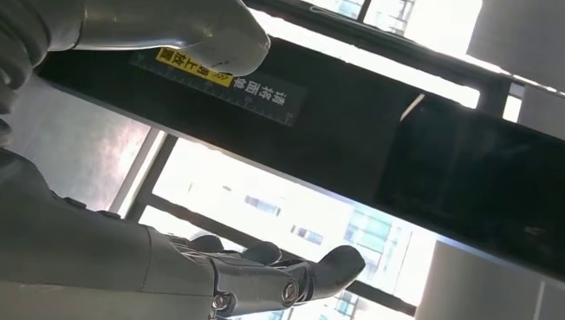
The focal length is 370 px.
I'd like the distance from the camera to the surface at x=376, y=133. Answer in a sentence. The camera sees the surface at x=376, y=133 at a depth of 38 cm.
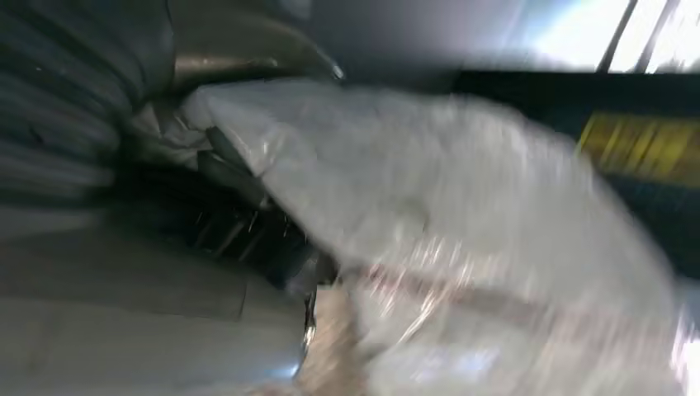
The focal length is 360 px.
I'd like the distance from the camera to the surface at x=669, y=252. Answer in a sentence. The camera sees the surface at x=669, y=252 at a depth of 18 cm.
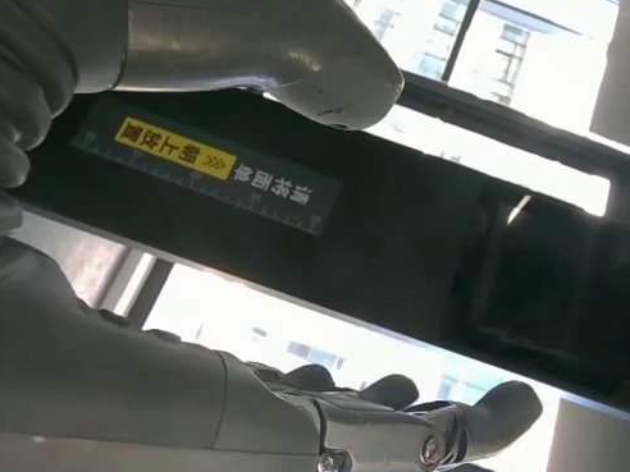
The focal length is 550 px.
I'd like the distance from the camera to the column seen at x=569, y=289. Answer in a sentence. The camera sees the column seen at x=569, y=289 at a depth of 36 cm.
